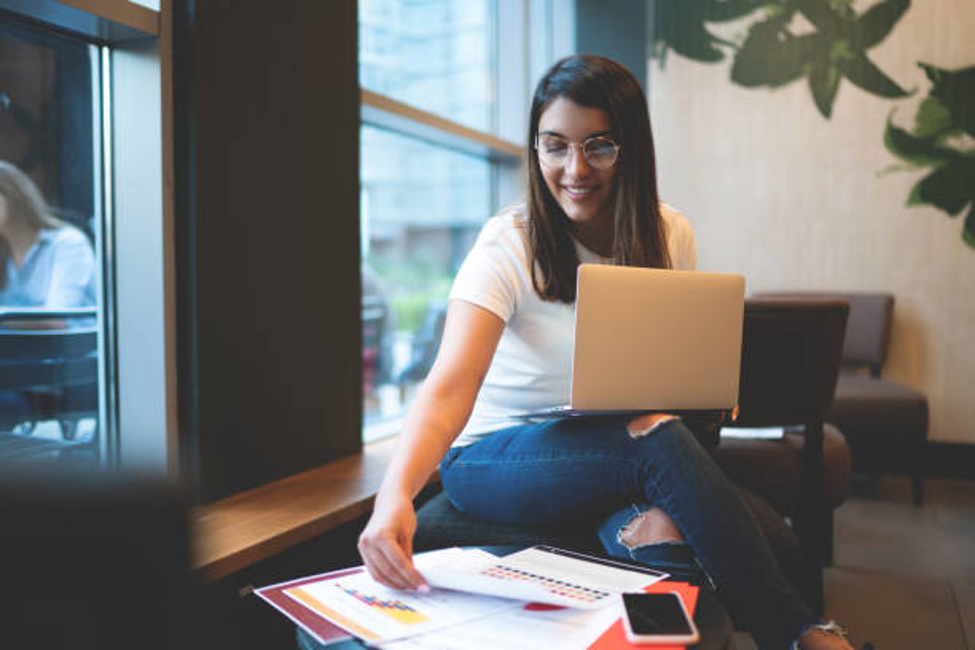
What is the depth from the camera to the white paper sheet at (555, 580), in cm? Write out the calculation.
Edges: (414, 557), (645, 590)
Real size across the view ≈ 30.1 cm
Size in pixels = √((645 − 414)² + (590 − 557)²) = 233 px
Focal length ≈ 770 px
Distance = focal length × real size / size in pixels = 770 × 30.1 / 233 = 99.5 cm
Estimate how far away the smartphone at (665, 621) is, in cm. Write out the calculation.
Edges: (622, 620), (694, 621)
Real size across the view ≈ 7.9 cm
Size in pixels = √((694 − 622)² + (621 − 620)²) = 72 px
Distance = focal length × real size / size in pixels = 770 × 7.9 / 72 = 84.5 cm
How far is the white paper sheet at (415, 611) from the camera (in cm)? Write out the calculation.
Edges: (302, 605), (495, 557)
Real size across the view ≈ 23.5 cm
Size in pixels = √((495 − 302)² + (605 − 557)²) = 199 px
Distance = focal length × real size / size in pixels = 770 × 23.5 / 199 = 90.9 cm
